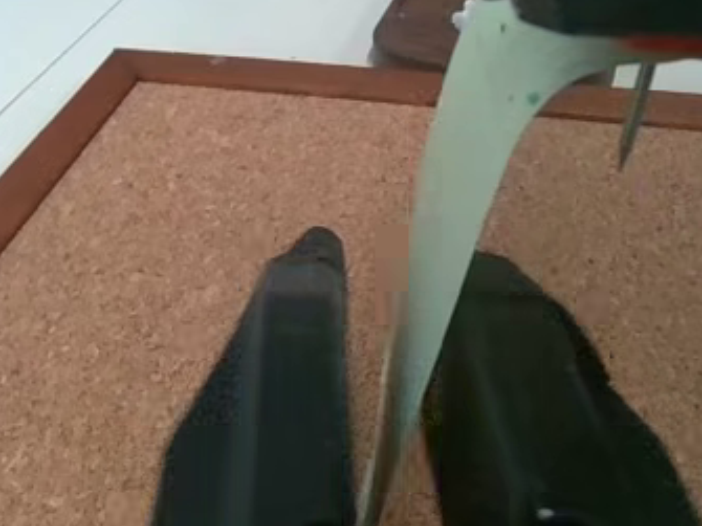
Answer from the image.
Query: Tell me the distance between the camera and the spot at (x=63, y=105). Report lengths in millimeters. Reply in plain English.
Result: In camera coordinates, the spot at (x=63, y=105) has a depth of 299mm.
Query: Any idea how far the spot at (x=63, y=105) is from the spot at (x=476, y=315) in millimeters? Reply in plain English.
Result: Between the spot at (x=63, y=105) and the spot at (x=476, y=315), the distance is 263mm.
Query: What's the z-distance of the spot at (x=606, y=418) from the camera in millimeters? Reply in plain English.
Result: The spot at (x=606, y=418) sits 68mm from the camera.
Query: What's the depth of the spot at (x=476, y=315) in this frame in millimeters? Reply in plain English.
Result: Measured from the camera, the spot at (x=476, y=315) is 73mm away.
